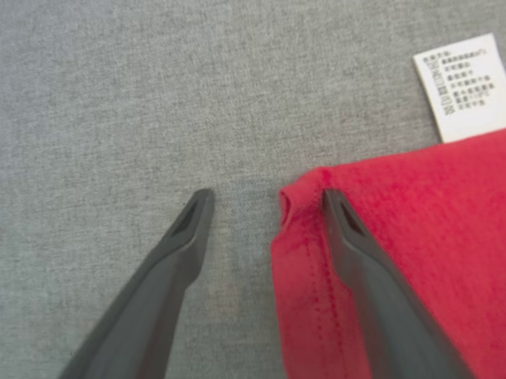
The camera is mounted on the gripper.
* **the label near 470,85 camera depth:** 9 centimetres
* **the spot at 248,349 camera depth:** 10 centimetres
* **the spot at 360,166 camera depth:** 9 centimetres
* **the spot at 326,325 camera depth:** 9 centimetres
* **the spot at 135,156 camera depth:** 11 centimetres
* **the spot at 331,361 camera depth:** 9 centimetres
